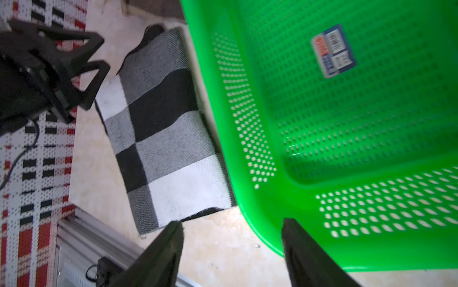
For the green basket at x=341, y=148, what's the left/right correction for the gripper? Probably 14.1 cm to the right.
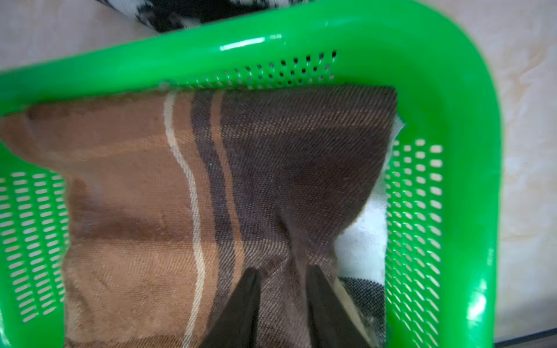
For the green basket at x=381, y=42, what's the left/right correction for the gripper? Probably 5.3 cm to the right.
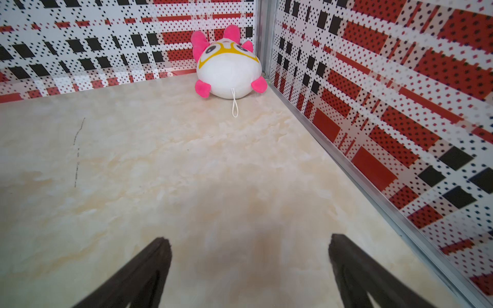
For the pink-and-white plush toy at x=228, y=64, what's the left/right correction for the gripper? Probably 3.4 cm to the left.
